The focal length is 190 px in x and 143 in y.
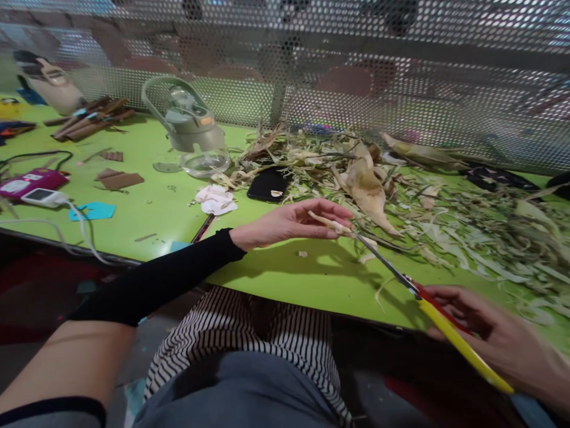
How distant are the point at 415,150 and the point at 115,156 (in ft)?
2.58

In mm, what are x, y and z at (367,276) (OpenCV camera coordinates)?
(128, 130, 323)

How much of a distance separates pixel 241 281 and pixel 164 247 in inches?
5.79

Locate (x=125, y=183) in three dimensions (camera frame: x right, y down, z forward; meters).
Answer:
(-0.346, -0.086, 0.361)

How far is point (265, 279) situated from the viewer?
0.29m

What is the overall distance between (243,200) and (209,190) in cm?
7.3

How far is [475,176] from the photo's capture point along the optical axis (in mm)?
588

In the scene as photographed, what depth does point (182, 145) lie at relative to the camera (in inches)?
12.73

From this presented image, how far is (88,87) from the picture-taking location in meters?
0.56

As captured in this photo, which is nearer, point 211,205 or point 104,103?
point 211,205

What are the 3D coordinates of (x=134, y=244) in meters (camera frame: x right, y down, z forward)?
(-0.253, 0.067, 0.283)

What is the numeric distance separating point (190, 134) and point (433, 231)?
51.6cm

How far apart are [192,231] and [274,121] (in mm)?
487

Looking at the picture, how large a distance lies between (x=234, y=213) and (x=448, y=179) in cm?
57.7

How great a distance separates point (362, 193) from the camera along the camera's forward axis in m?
0.41

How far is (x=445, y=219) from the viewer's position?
17.90 inches

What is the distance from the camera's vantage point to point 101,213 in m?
0.31

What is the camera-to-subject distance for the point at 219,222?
337 mm

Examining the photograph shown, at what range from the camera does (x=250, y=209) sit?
14.41 inches
